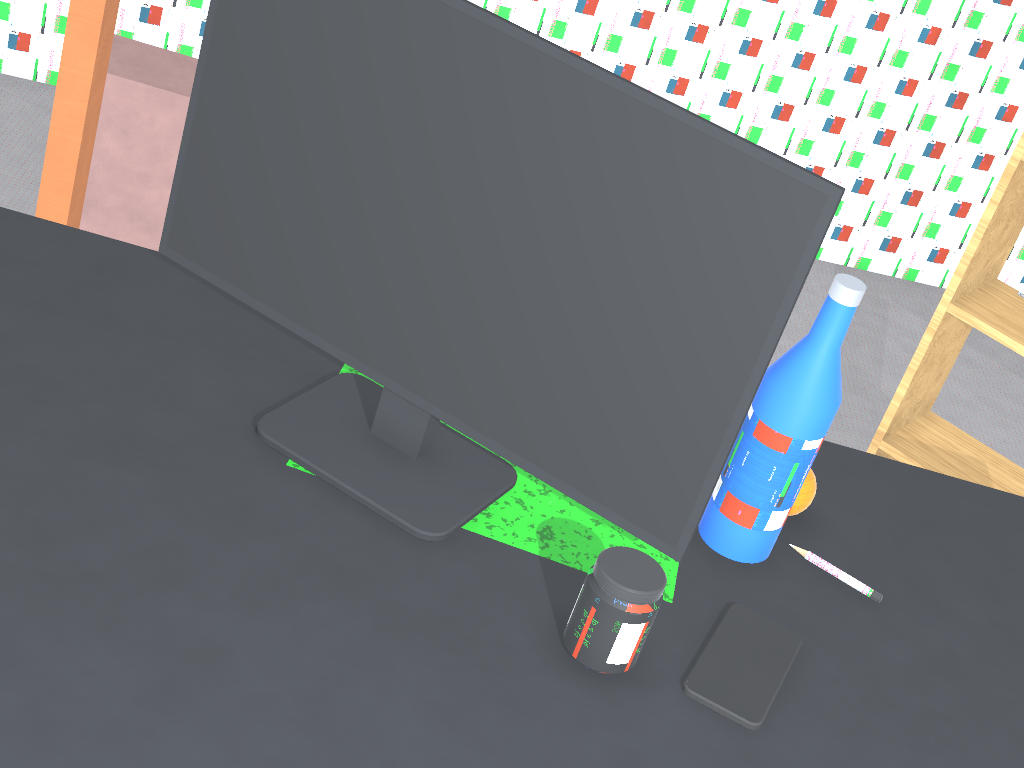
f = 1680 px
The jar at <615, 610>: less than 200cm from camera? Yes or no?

yes

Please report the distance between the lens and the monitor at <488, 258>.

148cm

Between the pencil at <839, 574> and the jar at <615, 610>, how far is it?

36cm

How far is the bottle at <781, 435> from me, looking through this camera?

157cm

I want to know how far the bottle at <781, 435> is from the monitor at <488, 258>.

33cm

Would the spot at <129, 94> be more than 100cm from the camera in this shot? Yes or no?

yes

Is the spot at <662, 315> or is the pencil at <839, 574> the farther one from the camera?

the pencil at <839, 574>

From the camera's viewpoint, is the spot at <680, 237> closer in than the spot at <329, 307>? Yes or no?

yes

